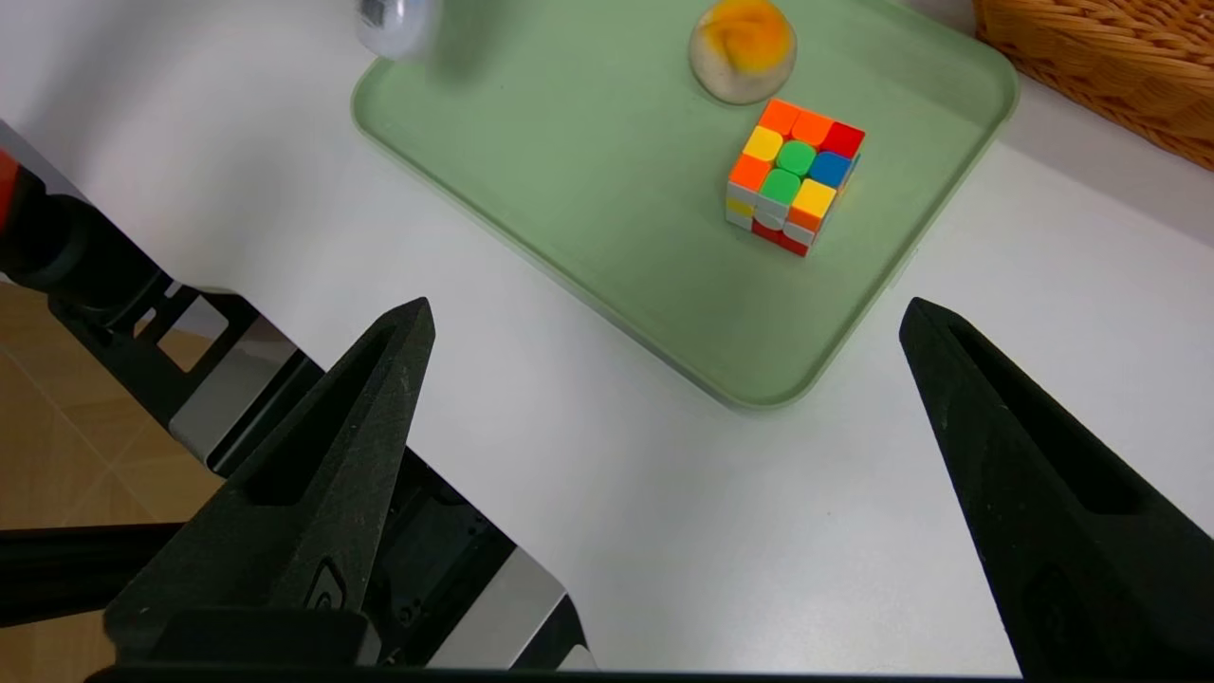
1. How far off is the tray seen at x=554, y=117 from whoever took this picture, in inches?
16.7 in.
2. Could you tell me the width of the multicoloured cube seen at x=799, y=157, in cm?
5.5 cm.
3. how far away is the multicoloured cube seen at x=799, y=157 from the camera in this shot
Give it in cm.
32.8 cm.
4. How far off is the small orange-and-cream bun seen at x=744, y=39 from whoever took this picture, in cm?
36.7 cm.
